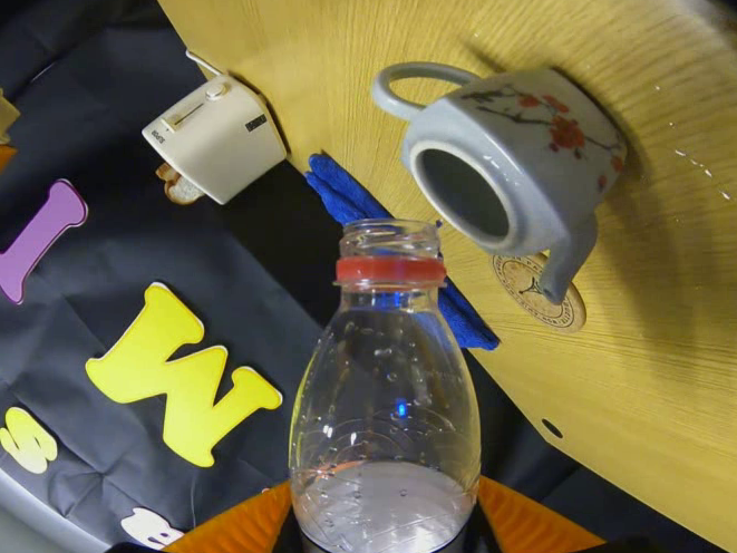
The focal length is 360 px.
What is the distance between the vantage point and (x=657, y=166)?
0.09 m

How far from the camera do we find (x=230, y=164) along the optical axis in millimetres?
452

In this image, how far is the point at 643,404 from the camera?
0.18 m

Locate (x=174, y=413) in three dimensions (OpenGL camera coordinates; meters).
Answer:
(-0.376, -0.276, -0.559)

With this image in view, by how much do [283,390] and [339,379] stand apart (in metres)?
0.54

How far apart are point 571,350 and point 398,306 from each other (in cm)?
22.0

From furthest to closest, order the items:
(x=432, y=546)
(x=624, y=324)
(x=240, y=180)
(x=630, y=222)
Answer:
(x=240, y=180), (x=624, y=324), (x=630, y=222), (x=432, y=546)

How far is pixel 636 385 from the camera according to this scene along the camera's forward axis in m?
0.18

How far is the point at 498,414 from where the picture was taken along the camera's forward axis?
0.64m

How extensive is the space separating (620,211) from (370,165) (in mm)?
250

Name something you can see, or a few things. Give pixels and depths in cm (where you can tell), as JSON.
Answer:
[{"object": "clear plastic water bottle", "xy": [386, 416]}, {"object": "open grey-blue ceramic teapot", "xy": [507, 165], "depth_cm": 7.7}]

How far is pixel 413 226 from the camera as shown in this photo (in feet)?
0.31

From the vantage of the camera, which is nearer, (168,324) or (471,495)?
(471,495)

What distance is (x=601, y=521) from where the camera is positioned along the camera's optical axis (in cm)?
45.9

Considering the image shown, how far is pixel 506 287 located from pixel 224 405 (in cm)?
54.4

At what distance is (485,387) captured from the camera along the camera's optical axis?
64.5cm

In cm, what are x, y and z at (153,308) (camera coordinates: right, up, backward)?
(-39.0, -4.9, -56.0)

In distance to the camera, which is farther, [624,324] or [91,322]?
[91,322]
